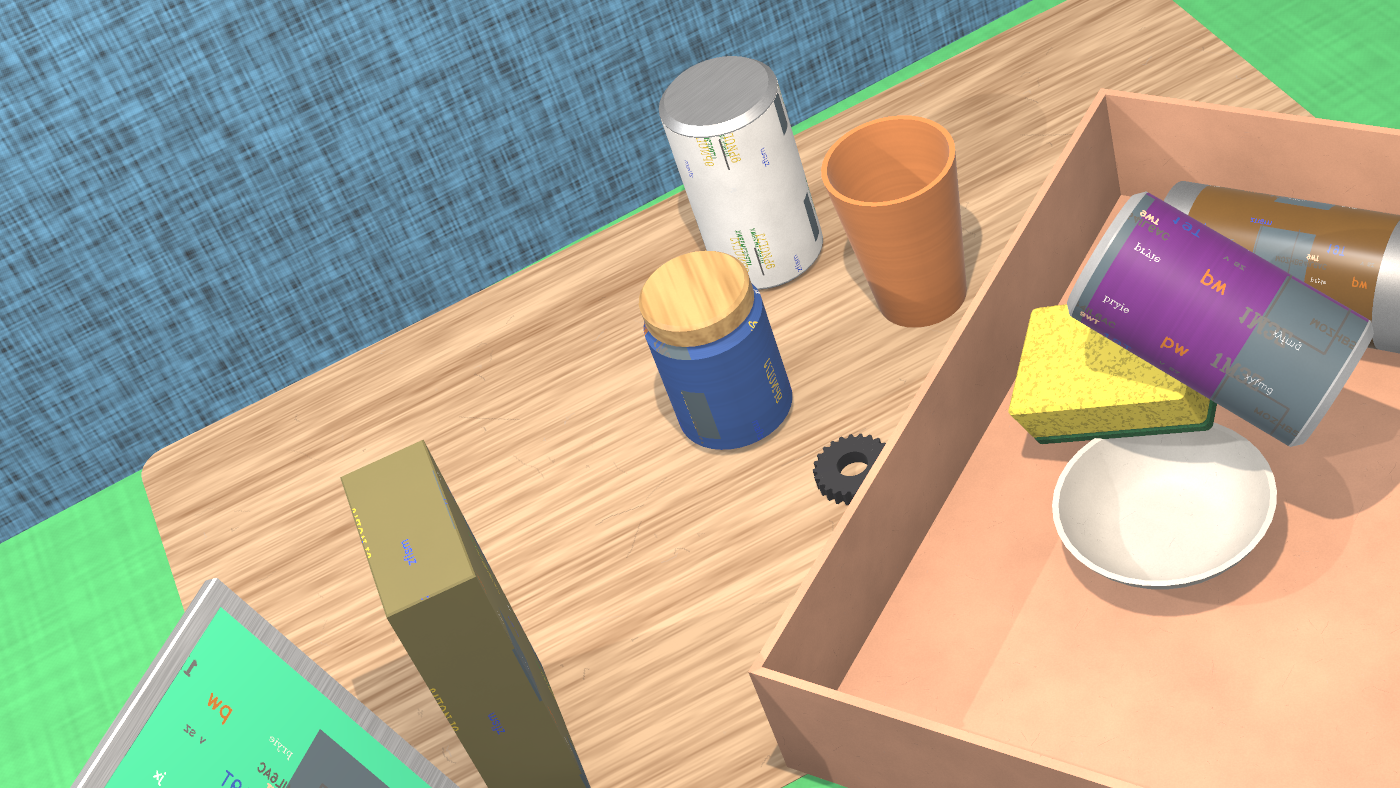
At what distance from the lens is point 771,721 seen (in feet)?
3.061

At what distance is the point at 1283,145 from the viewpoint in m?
1.073

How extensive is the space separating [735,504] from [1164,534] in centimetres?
22.2

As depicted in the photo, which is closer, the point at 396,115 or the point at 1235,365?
the point at 1235,365

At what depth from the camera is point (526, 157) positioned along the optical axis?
4.890 feet

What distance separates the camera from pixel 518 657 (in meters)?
0.895

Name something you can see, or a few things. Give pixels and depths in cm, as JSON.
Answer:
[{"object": "cup", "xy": [905, 230], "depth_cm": 107.2}, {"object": "can", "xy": [1219, 318], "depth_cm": 91.1}]

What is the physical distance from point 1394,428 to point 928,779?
296 millimetres

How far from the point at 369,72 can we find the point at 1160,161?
549mm

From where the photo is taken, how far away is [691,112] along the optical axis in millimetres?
1113

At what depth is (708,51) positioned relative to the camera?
1.505 m

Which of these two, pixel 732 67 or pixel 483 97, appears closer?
pixel 732 67

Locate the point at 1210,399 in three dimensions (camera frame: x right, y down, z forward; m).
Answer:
(0.230, 0.002, 0.940)

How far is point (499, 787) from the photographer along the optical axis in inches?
37.18

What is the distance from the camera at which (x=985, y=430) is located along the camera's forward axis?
1065 mm

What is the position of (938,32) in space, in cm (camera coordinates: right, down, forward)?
(18.1, -27.5, 158.7)

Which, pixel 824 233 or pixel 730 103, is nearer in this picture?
pixel 730 103

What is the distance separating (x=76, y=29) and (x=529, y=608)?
50.0cm
